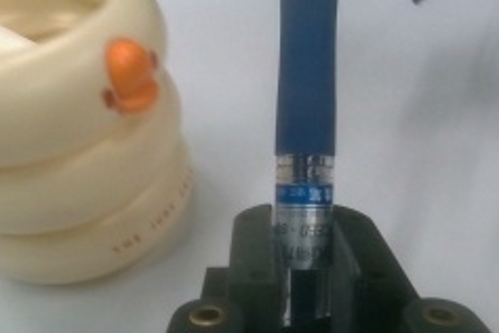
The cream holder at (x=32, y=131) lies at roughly 13 centimetres from the camera.
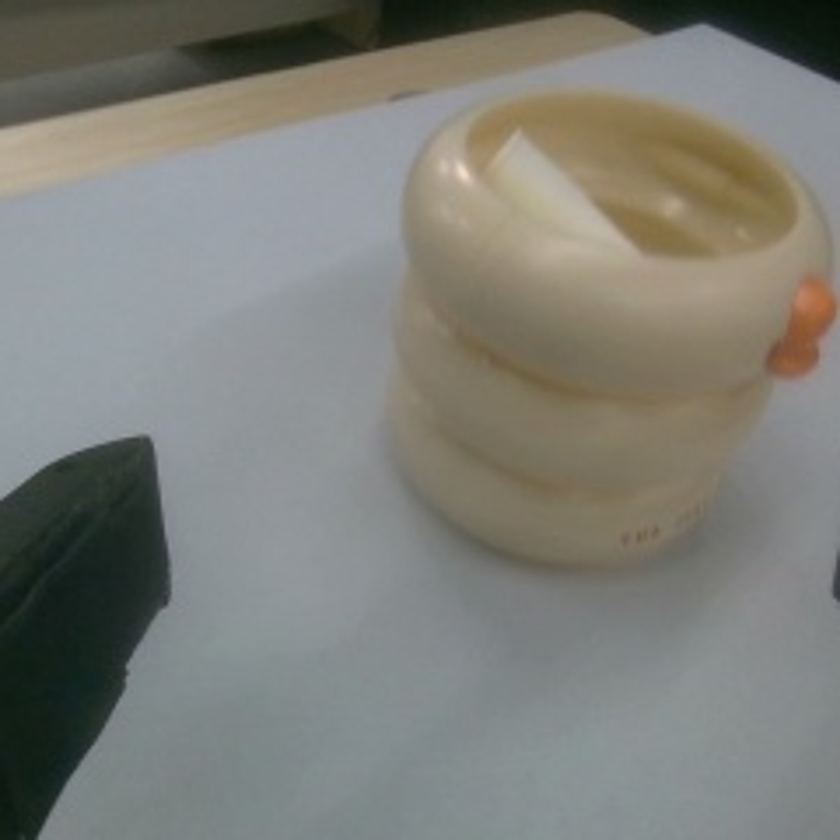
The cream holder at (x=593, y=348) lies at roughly 15 centimetres from the camera.
